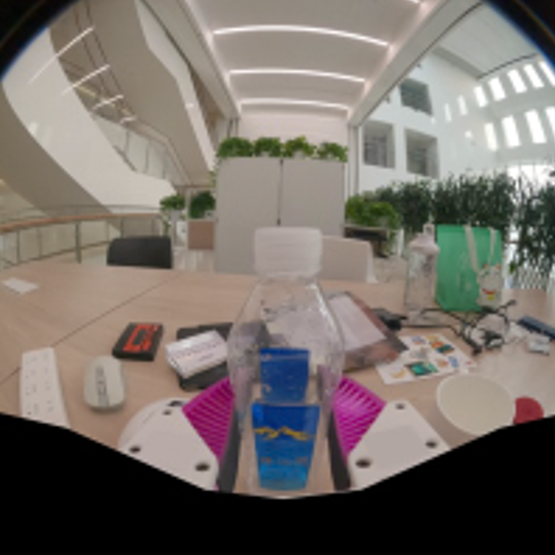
> What is the depth value of the green bag in feet? Roughly is fine.
~2 feet.
> I need to know: is the spot at pixel (374, 323) over 3.4 feet from the camera? (Y/N)
N.
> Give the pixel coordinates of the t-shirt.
I don't see any t-shirt in this image.
> Camera-to-spot at pixel (222, 259) range in feet? Roughly is fine.
~10 feet.
